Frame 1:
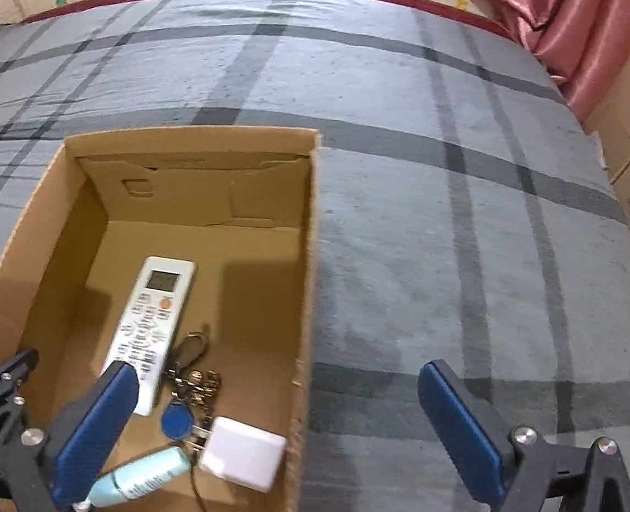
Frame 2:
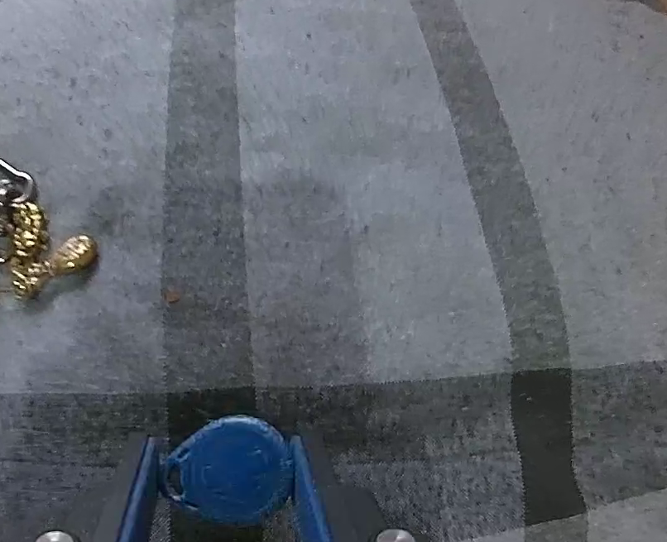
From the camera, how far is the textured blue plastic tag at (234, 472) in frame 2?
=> 11.8 cm.
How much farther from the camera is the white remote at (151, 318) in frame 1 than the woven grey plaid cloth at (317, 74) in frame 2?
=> 3.9 cm.
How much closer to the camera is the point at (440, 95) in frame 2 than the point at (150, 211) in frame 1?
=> 8.7 cm.
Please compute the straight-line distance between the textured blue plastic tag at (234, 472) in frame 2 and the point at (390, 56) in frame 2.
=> 18.3 cm.
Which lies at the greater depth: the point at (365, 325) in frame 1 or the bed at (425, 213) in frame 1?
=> The bed at (425, 213) in frame 1.
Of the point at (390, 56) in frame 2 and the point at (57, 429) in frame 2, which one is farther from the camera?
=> The point at (390, 56) in frame 2.
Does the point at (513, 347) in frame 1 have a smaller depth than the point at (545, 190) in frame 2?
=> No.
